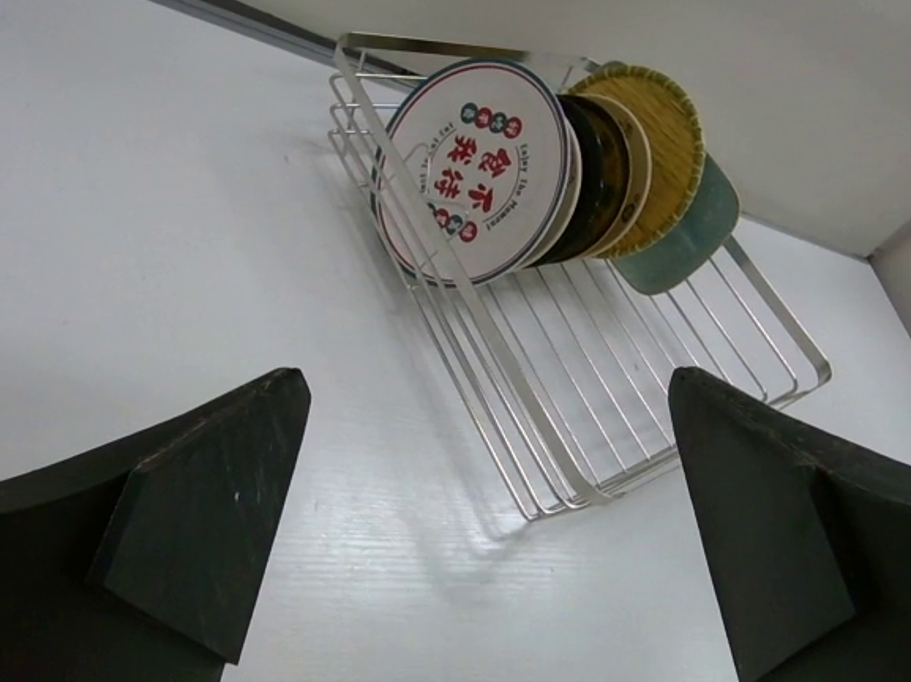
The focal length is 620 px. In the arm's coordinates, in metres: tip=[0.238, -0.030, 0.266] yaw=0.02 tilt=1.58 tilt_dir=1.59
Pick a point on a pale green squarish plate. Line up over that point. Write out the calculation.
Pale green squarish plate: at (654, 270)
Where the gripper would land: (284, 618)
Error right in the image ≈ 0.253 m
Error up in the image ≈ 0.306 m
Image right, in the arm's axes = (cos(yaw), sin(yaw)) = (cos(0.02), sin(0.02)) = (1.000, 0.020)
Image up, in the arm's axes = (-sin(yaw), cos(yaw)) = (-0.020, 1.000)
Move = error right × image right + error up × image up = 0.253 × (1.000, 0.020) + 0.306 × (-0.020, 1.000) = (0.247, 0.311) m
New position = tip + move = (0.238, -0.030) + (0.247, 0.311) = (0.485, 0.281) m
Distance to move = √(0.247² + 0.311²) = 0.397 m
Lined up before the move (within 0.02 m)? 0.397 ≥ 0.02, so no
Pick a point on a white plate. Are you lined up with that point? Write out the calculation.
White plate: at (479, 133)
Where the gripper would land: (284, 618)
Error right in the image ≈ 0.054 m
Error up in the image ≈ 0.326 m
Image right, in the arm's axes = (cos(yaw), sin(yaw)) = (cos(0.02), sin(0.02)) = (1.000, 0.020)
Image up, in the arm's axes = (-sin(yaw), cos(yaw)) = (-0.020, 1.000)
Move = error right × image right + error up × image up = 0.054 × (1.000, 0.020) + 0.326 × (-0.020, 1.000) = (0.047, 0.327) m
New position = tip + move = (0.238, -0.030) + (0.047, 0.327) = (0.285, 0.297) m
Distance to move = √(0.047² + 0.327²) = 0.330 m
Lined up (within 0.02 m)? 0.330 ≥ 0.02, so no
